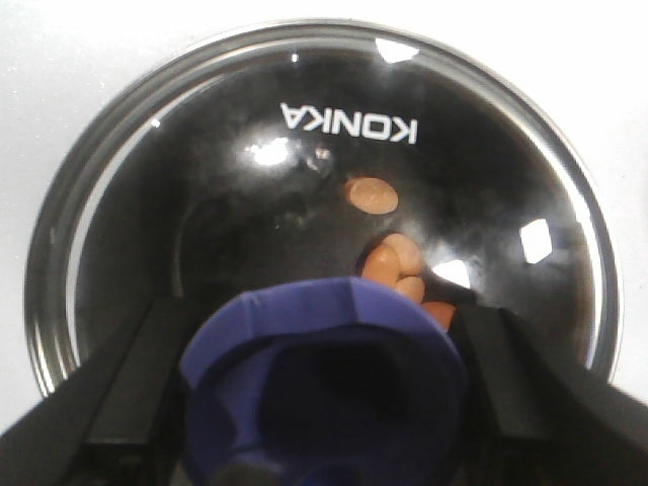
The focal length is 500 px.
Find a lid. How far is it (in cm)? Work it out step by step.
Position in the image: (200, 187)
Edge pixels: (42, 211), (592, 194)
Apparent size = sqrt((592 - 42)**2 + (211 - 194)**2) = 550 px
Actual size ~ 16.9 cm
Depth = focal length * actual size / apparent size = 500 * 16.9 / 550 = 15.4 cm
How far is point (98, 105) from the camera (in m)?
0.236
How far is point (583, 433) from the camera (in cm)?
7.1
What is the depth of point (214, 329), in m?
0.075
